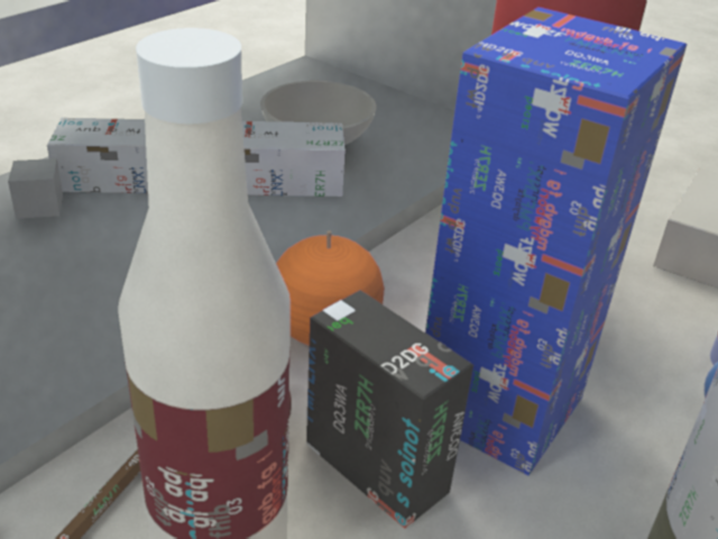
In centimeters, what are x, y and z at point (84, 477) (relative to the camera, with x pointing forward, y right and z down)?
(39.8, -13.2, 10.0)

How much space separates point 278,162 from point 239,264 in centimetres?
31.4

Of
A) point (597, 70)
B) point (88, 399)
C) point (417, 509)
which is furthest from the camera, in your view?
point (88, 399)

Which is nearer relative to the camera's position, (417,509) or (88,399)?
(417,509)

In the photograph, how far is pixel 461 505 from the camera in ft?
1.312

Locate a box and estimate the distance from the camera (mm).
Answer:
(385, 404), 359 mm

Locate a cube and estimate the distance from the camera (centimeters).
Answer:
(35, 188), 53.6 centimeters

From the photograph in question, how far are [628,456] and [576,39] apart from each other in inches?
8.42

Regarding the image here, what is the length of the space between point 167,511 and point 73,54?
0.621 meters

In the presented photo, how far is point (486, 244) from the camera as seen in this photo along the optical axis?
0.365 metres

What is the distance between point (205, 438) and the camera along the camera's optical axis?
11.44 inches

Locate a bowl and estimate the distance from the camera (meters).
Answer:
(321, 106), 0.683 meters

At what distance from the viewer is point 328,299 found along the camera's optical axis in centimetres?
44.7

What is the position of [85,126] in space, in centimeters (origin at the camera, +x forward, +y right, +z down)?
(57.7, -19.1, -10.0)

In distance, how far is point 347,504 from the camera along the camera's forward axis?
1.299 ft

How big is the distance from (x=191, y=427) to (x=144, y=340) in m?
0.037

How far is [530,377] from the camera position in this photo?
1.267 feet

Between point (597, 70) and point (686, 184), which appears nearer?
point (597, 70)

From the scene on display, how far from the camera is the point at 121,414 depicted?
43.3cm

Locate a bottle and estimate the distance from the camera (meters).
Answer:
[204,308], 0.265 meters

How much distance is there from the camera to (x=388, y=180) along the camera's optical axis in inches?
24.17
